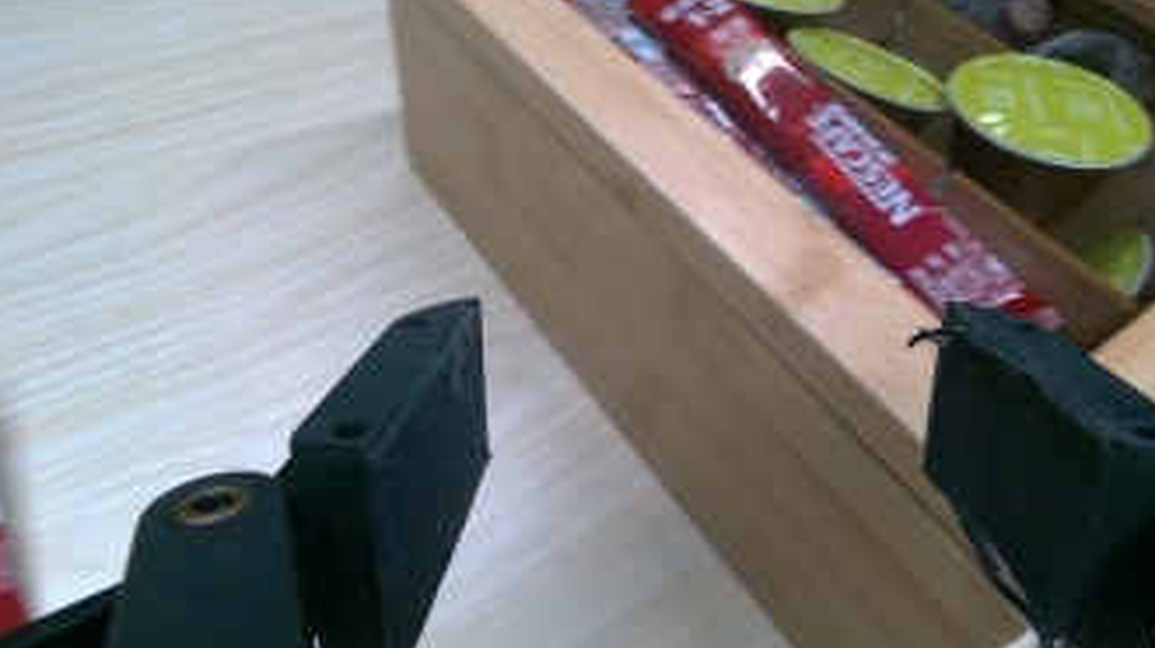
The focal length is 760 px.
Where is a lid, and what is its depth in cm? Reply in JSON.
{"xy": [1051, 113], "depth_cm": 20.1}
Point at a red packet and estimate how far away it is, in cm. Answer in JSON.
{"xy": [778, 99], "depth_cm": 20.3}
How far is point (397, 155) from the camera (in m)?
0.279
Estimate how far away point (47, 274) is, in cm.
22.5
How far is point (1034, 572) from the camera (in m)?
0.077
